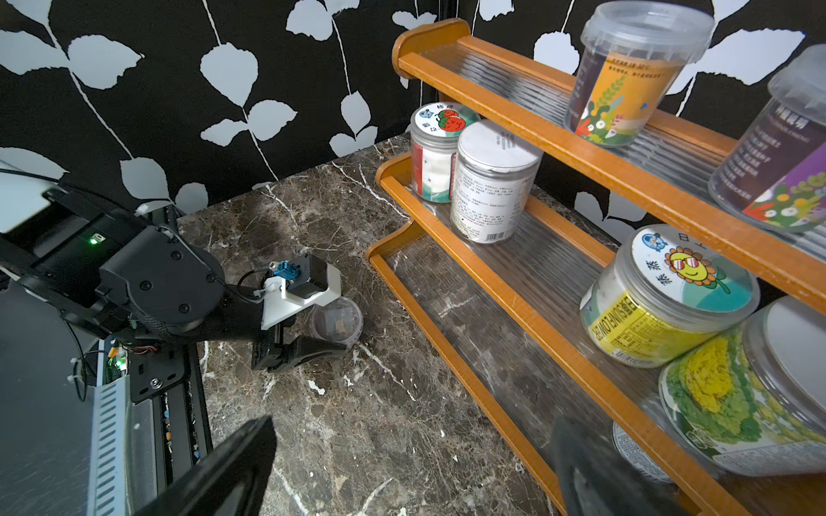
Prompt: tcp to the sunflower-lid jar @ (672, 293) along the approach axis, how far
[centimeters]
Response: ~11.0 centimeters

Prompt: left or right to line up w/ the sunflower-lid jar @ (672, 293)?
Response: right

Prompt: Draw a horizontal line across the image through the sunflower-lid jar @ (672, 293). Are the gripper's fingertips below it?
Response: yes

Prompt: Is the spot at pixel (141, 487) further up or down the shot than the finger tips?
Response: down

